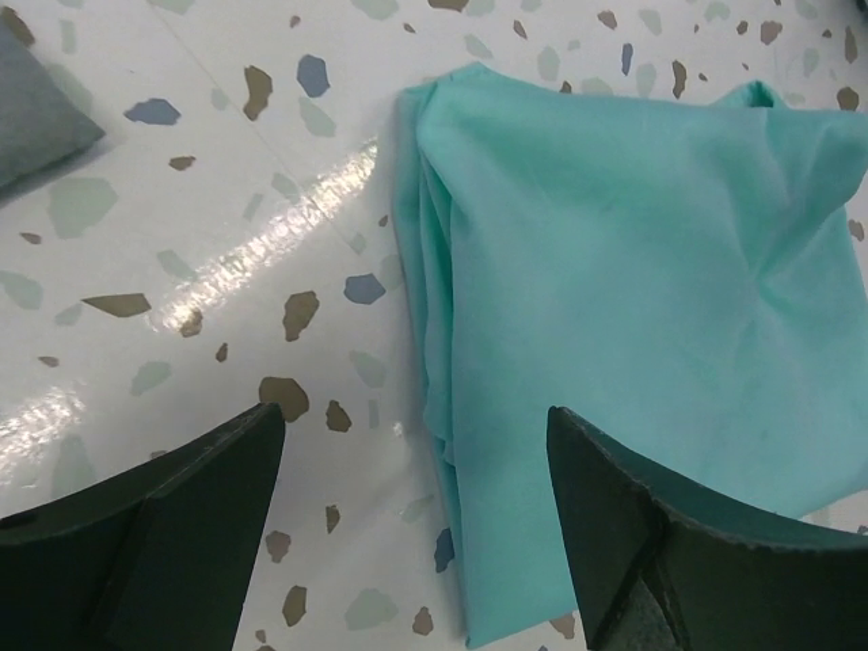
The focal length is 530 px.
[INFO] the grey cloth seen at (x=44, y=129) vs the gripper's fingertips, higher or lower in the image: higher
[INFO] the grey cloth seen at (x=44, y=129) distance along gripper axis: 6.2cm
